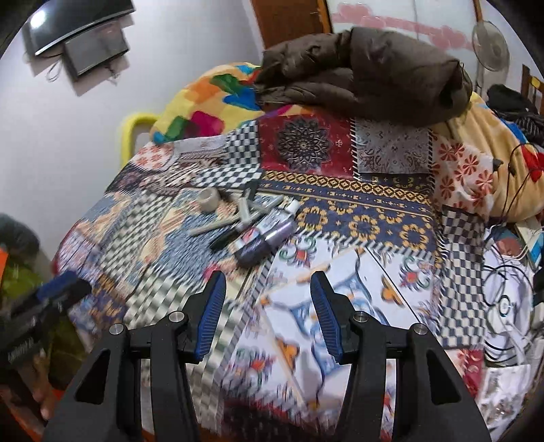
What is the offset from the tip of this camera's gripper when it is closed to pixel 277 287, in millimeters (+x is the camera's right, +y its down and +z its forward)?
(12, 37, 107)

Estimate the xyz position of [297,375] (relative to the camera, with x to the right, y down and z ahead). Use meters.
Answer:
(0.032, 0.151, 0.170)

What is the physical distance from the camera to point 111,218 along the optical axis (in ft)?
1.283

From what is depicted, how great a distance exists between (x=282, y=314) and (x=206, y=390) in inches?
5.10

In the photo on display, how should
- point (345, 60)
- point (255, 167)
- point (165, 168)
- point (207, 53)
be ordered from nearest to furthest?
1. point (345, 60)
2. point (255, 167)
3. point (165, 168)
4. point (207, 53)

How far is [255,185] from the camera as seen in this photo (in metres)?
0.349

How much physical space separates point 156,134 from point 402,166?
76.4cm

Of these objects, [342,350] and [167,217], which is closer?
[342,350]

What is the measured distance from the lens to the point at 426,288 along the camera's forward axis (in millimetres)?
181

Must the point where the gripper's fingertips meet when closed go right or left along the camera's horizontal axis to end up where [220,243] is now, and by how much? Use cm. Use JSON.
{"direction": "left", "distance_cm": 6.4}

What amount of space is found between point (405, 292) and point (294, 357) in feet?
0.461

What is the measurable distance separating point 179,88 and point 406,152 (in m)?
1.631

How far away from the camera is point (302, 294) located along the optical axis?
0.732 ft

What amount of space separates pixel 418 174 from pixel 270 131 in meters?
0.310

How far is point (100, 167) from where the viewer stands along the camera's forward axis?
918 mm

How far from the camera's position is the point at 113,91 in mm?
824

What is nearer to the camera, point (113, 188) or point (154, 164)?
point (113, 188)

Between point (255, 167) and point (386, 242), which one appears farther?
point (255, 167)

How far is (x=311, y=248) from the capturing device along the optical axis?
256mm

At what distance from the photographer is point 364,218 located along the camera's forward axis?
0.857ft

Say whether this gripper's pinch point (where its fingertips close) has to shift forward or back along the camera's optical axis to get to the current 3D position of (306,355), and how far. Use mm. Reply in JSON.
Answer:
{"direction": "forward", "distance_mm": 51}

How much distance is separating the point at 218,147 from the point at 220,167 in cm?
14.5

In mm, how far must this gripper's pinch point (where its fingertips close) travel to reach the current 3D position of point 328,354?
122

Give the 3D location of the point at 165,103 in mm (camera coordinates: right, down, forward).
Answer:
(-727, -886, 1214)

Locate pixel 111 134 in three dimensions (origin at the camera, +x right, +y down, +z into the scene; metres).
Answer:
(-0.929, -0.544, 0.920)

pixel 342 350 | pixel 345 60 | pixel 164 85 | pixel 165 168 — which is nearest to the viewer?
pixel 342 350

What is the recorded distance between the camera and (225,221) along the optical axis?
31.1 cm
